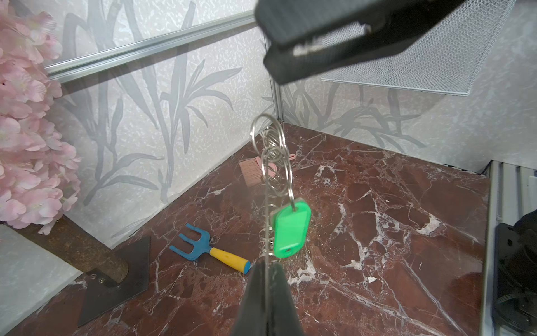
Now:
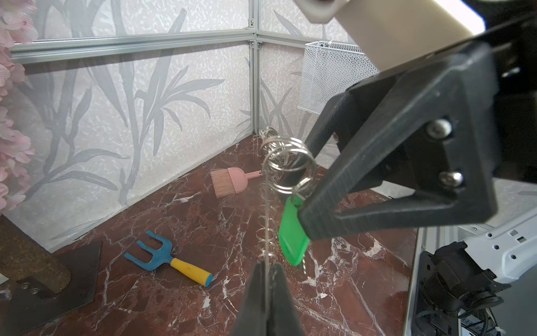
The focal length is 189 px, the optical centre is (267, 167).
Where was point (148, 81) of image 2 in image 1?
[169, 82]
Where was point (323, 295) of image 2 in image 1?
[371, 279]
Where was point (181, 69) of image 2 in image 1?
[198, 64]
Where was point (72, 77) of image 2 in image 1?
[104, 89]
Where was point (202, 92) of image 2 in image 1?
[222, 85]
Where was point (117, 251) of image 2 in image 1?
[163, 244]
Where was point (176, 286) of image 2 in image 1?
[217, 274]
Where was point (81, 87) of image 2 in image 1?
[113, 98]
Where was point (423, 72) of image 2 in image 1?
moved
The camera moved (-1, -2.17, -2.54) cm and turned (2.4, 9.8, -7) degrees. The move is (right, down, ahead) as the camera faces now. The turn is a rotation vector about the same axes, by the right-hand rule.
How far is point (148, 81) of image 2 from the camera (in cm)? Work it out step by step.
In image 1: (169, 82)
Lens distortion: small, but non-square pixels can throw off triangulation
Depth ≈ 52.5 cm
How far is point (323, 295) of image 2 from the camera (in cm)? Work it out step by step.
In image 1: (371, 279)
Lens distortion: small, but non-square pixels can throw off triangulation
Depth ≈ 41.0 cm
